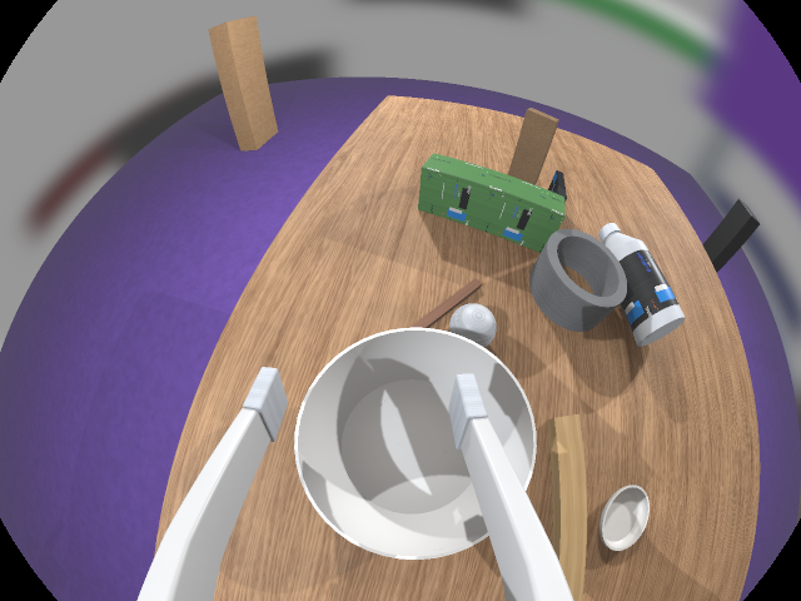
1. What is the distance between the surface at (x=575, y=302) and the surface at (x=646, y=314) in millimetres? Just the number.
93
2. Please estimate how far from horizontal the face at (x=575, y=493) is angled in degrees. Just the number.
0
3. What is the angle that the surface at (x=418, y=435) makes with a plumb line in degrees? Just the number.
90
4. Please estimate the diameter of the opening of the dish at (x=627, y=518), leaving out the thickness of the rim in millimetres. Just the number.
57
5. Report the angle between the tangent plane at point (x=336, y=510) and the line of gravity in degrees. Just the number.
12
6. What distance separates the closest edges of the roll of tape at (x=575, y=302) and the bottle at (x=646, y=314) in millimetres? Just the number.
6
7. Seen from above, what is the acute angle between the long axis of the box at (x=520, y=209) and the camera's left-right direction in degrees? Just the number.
24
